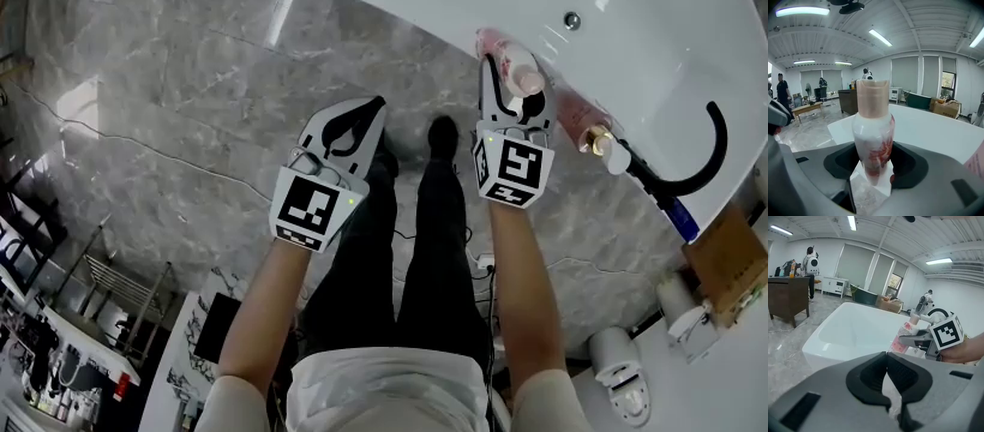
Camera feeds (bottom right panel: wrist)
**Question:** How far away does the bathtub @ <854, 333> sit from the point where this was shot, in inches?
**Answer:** about 37.0in

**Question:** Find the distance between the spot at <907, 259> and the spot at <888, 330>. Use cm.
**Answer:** about 389.7cm

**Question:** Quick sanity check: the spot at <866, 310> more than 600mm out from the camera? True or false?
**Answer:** true

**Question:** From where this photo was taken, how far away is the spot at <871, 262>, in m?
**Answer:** about 2.737m

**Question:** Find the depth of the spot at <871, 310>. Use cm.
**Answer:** about 93.7cm

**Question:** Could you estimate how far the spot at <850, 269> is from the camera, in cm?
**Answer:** about 280.3cm

